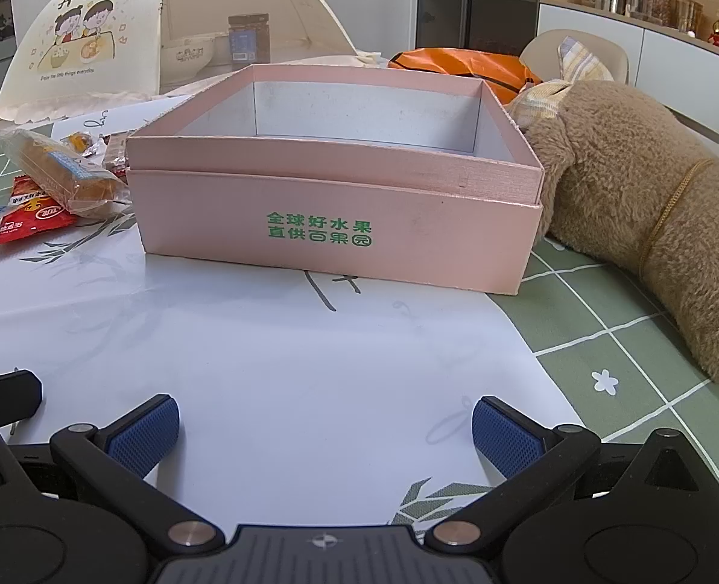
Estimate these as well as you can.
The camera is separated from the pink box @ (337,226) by 20 centimetres.
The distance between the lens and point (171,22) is 57 centimetres.
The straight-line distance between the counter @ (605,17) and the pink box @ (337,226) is 121 centimetres.
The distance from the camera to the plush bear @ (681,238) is 17 centimetres.
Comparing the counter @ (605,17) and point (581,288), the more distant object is the counter @ (605,17).
